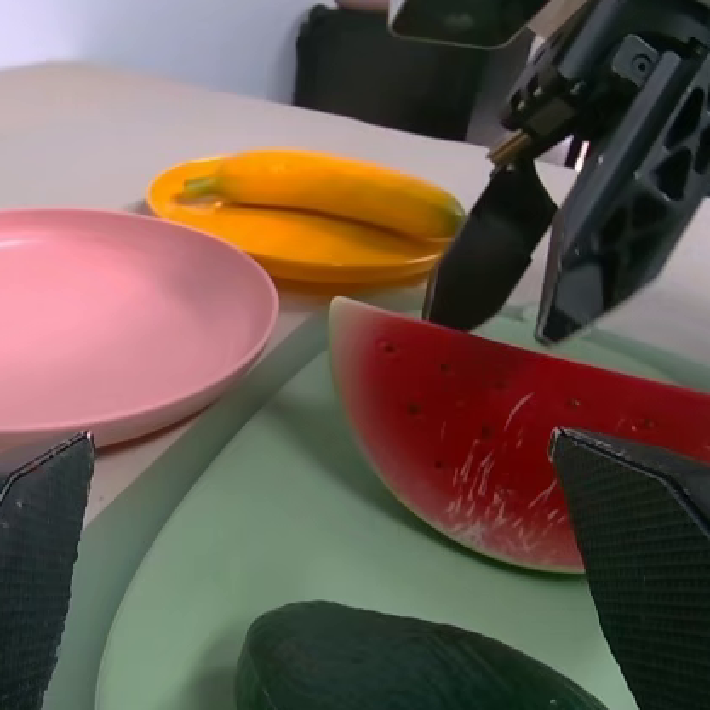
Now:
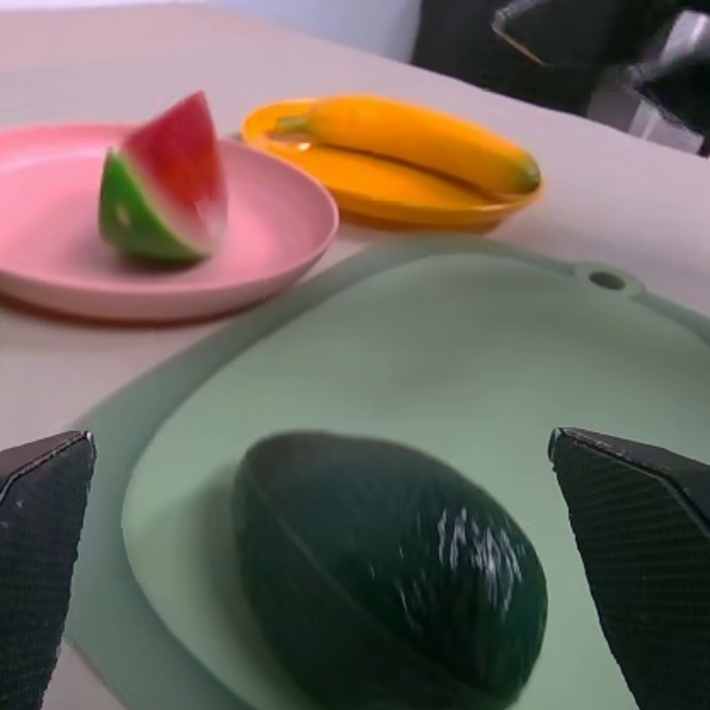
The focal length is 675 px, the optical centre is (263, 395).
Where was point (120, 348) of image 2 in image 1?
hidden
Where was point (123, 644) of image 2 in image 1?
out of view
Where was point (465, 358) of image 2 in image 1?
hidden
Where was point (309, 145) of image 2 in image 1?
[220, 204]
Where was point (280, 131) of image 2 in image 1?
[188, 195]
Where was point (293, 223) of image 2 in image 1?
[225, 304]
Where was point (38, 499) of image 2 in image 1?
on the gripper
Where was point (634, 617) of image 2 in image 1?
on the gripper
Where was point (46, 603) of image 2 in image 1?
on the gripper
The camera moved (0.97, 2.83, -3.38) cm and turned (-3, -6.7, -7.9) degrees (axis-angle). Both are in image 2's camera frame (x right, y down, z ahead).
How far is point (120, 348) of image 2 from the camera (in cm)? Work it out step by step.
Match in image 1: hidden, so can't triangulate
Depth by eye: about 23.9 cm
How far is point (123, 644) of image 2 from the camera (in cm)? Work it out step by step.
Match in image 1: out of view, so can't triangulate
Depth by eye: about 14.7 cm
